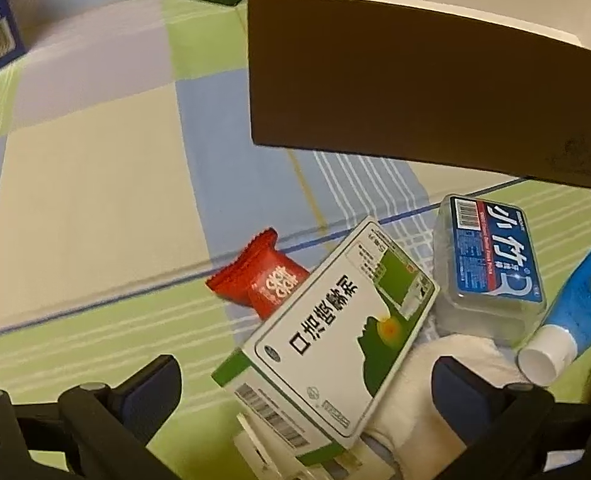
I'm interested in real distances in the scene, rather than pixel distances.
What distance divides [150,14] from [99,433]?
17.36 inches

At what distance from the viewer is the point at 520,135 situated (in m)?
0.276

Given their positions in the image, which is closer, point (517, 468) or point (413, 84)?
point (517, 468)

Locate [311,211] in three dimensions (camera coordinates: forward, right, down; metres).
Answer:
(0.288, 0.010, -0.018)

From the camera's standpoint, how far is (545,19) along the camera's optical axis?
0.423 meters

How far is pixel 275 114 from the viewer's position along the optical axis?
11.40 inches

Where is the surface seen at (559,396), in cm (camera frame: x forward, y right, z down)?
(22.2, 14.7, 8.7)

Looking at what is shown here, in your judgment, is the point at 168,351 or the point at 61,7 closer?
the point at 168,351

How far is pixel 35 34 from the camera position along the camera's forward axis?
0.403 meters

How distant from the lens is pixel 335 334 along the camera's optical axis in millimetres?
175

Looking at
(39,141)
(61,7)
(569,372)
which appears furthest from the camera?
(61,7)

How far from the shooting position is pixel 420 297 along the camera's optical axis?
0.215m

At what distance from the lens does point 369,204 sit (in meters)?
0.292

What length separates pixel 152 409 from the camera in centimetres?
11.5

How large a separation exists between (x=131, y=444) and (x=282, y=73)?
231 mm

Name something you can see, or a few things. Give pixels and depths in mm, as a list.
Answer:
- green-white carton (332, 334): 174 mm

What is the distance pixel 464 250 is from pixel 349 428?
0.381 feet

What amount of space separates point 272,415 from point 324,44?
0.190 meters
